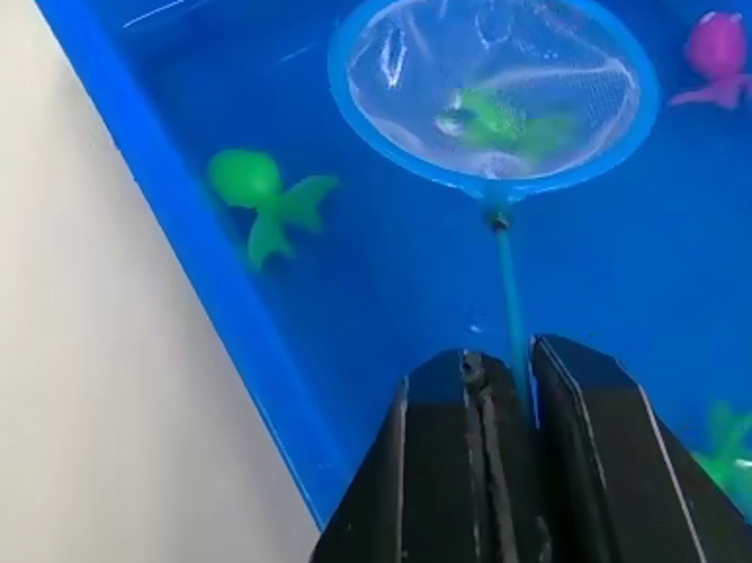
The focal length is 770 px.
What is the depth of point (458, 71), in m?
0.18
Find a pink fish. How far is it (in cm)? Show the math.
Position in the image: (717, 51)
Edge pixels: (725, 106), (732, 14)
Size in the image = √((732 - 725)² + (106 - 14)²) = 92 px
Actual size ≈ 2.9 cm
Distance = focal length × actual size / size in the image = 770 × 2.9 / 92 = 24.3 cm
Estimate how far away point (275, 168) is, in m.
0.23
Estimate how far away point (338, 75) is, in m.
0.17
